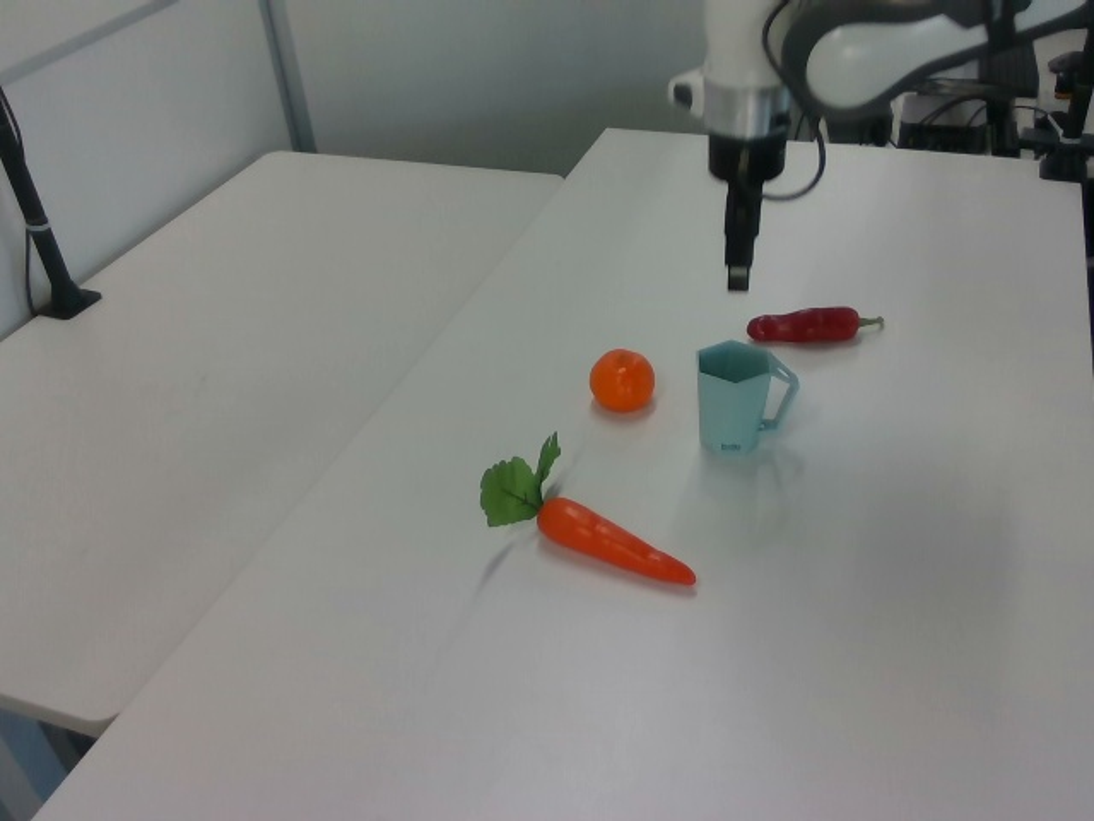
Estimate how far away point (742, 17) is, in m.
0.897
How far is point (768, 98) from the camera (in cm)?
94.2
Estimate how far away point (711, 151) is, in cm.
100.9
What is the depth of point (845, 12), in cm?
80.6
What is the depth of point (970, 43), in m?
0.800
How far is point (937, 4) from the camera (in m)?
0.788
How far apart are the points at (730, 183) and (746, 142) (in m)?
0.042
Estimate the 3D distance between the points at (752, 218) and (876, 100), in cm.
18.3
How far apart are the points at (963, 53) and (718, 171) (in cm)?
26.2
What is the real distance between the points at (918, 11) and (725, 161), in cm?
24.3
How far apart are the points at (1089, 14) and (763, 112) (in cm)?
27.1
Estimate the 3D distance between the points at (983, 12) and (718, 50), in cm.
23.1
